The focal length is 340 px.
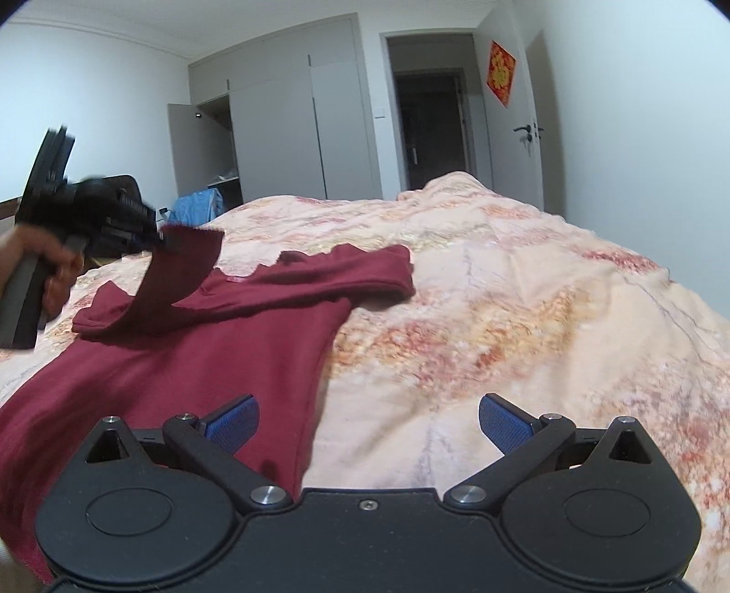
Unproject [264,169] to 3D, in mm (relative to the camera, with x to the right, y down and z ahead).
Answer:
(-985, -1363, 2914)

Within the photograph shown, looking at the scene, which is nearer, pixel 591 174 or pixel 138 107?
pixel 591 174

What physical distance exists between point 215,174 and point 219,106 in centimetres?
78.5

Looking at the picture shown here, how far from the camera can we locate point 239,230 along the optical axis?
1.367 m

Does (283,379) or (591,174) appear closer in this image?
(283,379)

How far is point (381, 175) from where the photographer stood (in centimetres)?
284.1

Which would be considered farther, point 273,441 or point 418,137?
point 418,137

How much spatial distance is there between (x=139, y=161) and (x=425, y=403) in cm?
309.7

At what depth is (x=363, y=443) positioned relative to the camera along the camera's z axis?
18.6 centimetres

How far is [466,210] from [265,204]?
127.7 centimetres

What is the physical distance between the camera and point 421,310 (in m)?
0.319

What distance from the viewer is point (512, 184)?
2.349 m

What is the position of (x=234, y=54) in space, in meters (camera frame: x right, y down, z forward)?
(-1.345, -2.601, 2.486)

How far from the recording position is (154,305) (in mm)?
324

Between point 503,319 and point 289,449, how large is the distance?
207 mm

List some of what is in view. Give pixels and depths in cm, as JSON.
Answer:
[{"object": "blue garment", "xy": [198, 205], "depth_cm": 259.6}, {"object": "peach patterned quilt", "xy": [524, 319], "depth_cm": 27.8}, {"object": "white door", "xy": [515, 118], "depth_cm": 199.9}, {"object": "open doorway", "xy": [428, 122], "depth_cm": 401.3}]

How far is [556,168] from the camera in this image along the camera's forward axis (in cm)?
221.7

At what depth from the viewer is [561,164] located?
2129 millimetres
